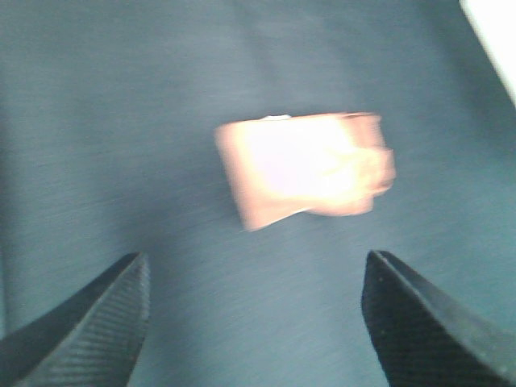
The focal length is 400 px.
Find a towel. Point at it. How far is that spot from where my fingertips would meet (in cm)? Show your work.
Where the fingertips would meet: at (256, 280), depth ≈ 12.1 cm
Towel: at (307, 168), depth ≈ 45.5 cm
Forward = object depth - fingertip depth = 45.5 - 12.1 = 33.4 cm
Right of the fingertips ≈ 5.9 cm
Down from the fingertips ≈ -4.0 cm
Distance = √(forward² + right² + down²) = √(33.4² + 5.9² + (-4.0)²) = 34.2 cm
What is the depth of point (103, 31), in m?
0.44
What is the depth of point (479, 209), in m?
0.50
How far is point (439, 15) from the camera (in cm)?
54.4
